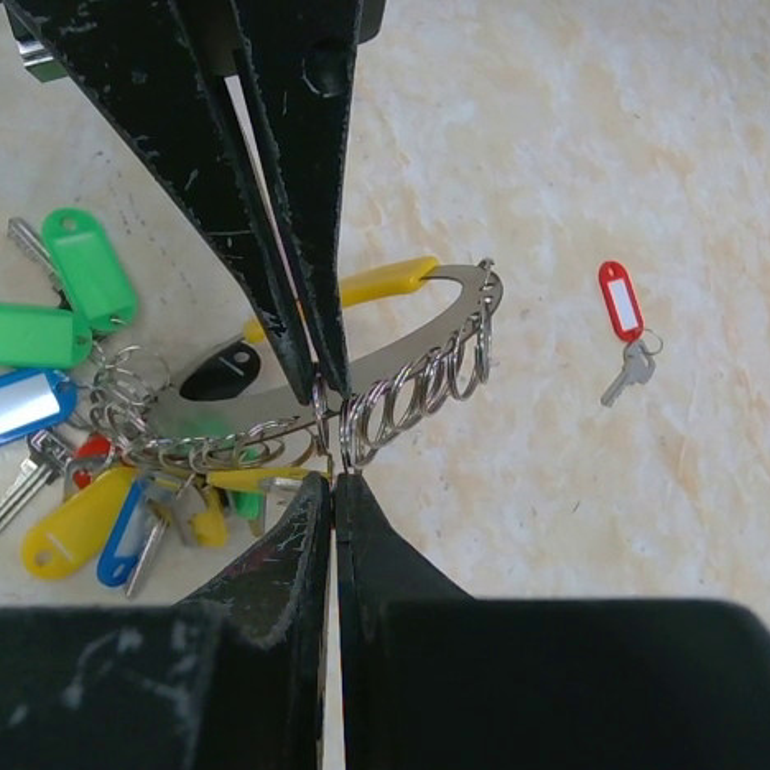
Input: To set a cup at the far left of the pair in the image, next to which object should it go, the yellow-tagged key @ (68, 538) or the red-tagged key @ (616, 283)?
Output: The yellow-tagged key
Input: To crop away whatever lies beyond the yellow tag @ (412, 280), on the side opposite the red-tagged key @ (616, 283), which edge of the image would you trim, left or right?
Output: Left
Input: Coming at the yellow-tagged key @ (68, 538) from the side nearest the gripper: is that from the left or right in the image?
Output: Right
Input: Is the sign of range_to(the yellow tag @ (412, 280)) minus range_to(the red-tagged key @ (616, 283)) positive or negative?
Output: Negative
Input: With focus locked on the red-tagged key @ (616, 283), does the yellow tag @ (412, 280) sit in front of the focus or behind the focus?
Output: In front of the focus
